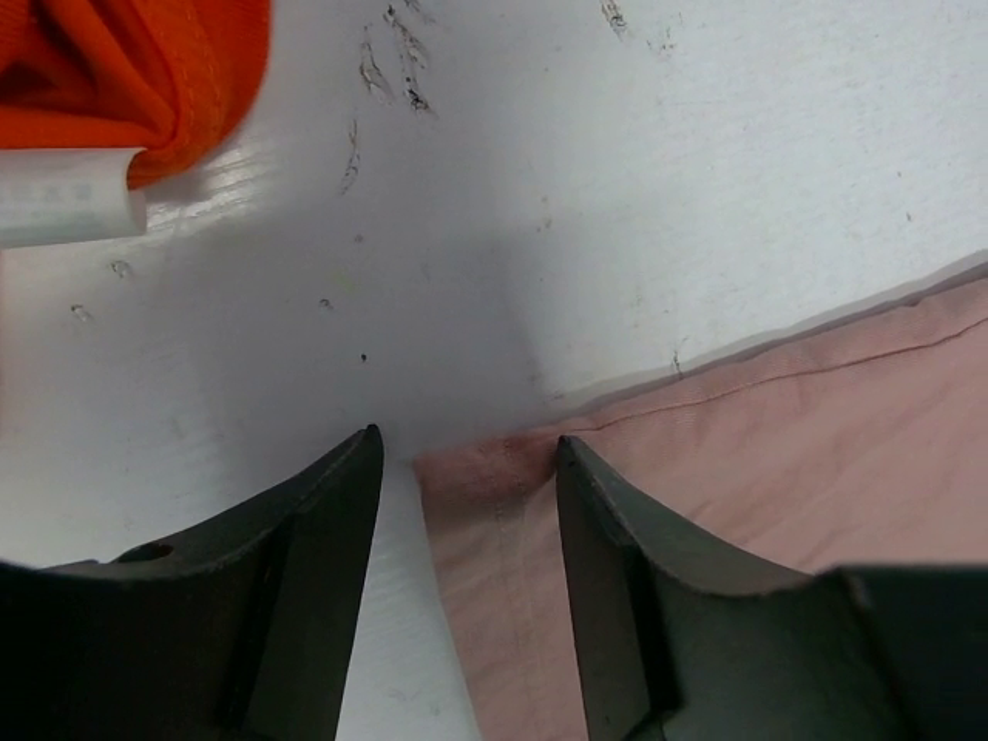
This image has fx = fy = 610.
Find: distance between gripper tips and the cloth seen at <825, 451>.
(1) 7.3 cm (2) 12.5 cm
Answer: 2
